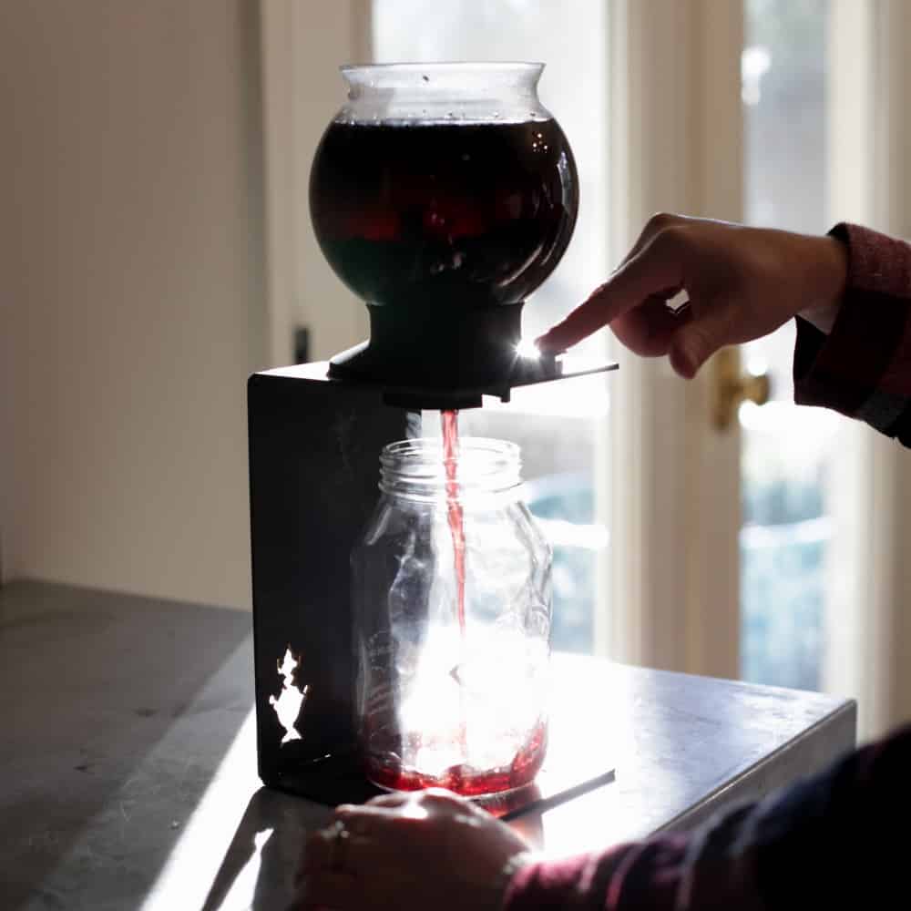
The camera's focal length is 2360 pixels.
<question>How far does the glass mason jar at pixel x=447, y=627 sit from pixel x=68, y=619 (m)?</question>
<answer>About 0.384 m apart.</answer>
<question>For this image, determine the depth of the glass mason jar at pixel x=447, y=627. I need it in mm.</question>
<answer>I'd say 1166 mm.</answer>
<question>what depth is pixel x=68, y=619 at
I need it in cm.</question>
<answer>Roughly 146.8 cm.</answer>
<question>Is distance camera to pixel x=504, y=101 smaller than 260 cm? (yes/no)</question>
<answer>yes</answer>
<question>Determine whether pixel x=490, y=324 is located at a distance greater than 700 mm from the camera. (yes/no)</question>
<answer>yes</answer>
